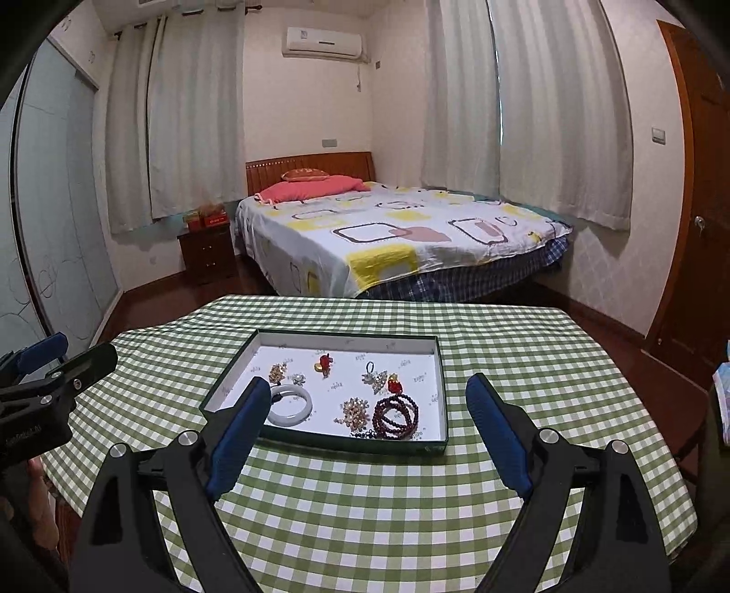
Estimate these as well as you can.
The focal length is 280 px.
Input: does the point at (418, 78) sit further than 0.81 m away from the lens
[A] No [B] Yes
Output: B
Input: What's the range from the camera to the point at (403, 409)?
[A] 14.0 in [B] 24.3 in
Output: A
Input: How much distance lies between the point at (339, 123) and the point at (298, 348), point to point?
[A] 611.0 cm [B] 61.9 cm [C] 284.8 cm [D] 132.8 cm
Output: C
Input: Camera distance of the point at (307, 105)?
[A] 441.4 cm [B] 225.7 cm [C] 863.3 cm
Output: B
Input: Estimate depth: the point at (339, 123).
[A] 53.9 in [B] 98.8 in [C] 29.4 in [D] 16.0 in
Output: B
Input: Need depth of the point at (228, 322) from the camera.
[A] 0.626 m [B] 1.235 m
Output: A
